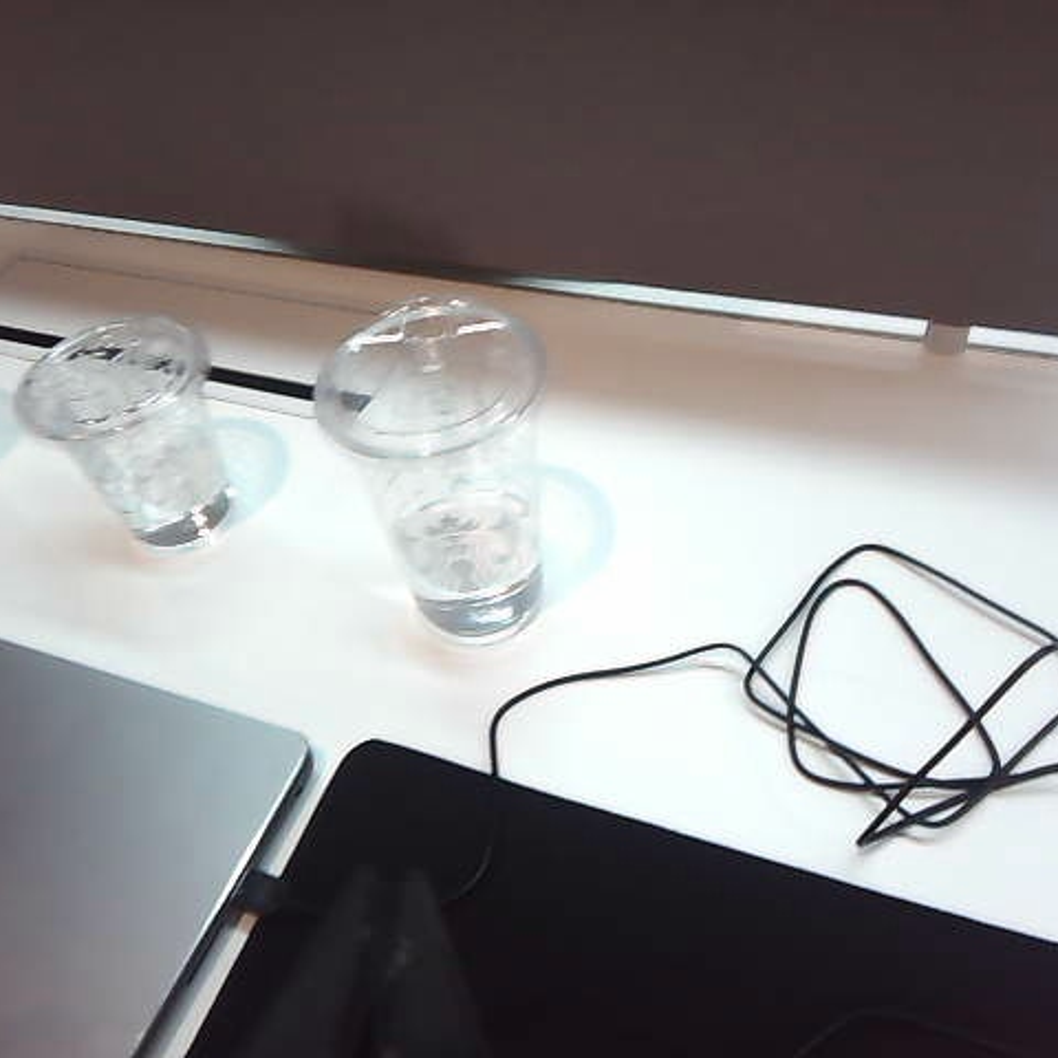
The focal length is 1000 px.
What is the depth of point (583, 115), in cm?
55.0
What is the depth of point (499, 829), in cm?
42.1
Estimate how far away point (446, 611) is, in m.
0.473
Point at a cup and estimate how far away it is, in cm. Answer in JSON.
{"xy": [428, 395], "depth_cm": 40.3}
